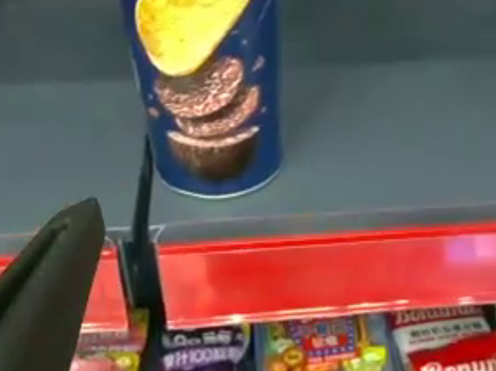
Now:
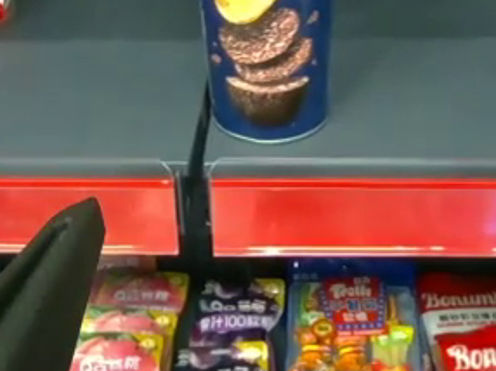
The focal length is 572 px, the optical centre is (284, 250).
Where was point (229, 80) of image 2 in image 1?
[171, 135]
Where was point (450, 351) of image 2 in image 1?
[424, 369]
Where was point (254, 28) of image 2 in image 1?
[193, 80]
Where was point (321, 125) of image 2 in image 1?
[275, 174]
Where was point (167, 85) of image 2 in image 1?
[103, 135]
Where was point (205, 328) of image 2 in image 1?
[170, 365]
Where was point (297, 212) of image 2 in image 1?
[257, 276]
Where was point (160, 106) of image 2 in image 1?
[96, 161]
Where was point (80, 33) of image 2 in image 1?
[2, 78]
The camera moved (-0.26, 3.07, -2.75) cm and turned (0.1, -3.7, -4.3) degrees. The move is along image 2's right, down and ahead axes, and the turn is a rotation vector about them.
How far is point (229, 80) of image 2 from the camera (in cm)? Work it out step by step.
Match in image 1: (171, 135)
Lens distortion: small
Without the rotation = (171, 135) rotated by (-0.1, 3.7, 4.3) degrees = (218, 131)
Shift in y = 131 - 80 = 51 px
Pixels from centre = 131 - 250 = -119 px
Depth = (focal length * move down - pixels from centre * move ahead) / shift = (572 * 3.07 - (-119) * (-2.75)) / 51 = (1756.04 - 327.25) / 51 = 1428.79 / 51 = 28.0 cm
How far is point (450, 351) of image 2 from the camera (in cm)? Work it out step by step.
Match in image 1: (424, 369)
Lens distortion: small
Without the rotation = (424, 369) rotated by (-0.1, 3.7, 4.3) degrees = (454, 384)
Shift in y = 384 - 351 = 33 px
Pixels from centre = 384 - 250 = 134 px
Depth = (focal length * move down - pixels from centre * move ahead) / shift = (572 * 3.07 - 134 * (-2.75)) / 33 = (1756.04 - (-368.5)) / 33 = 2124.54 / 33 = 64.4 cm
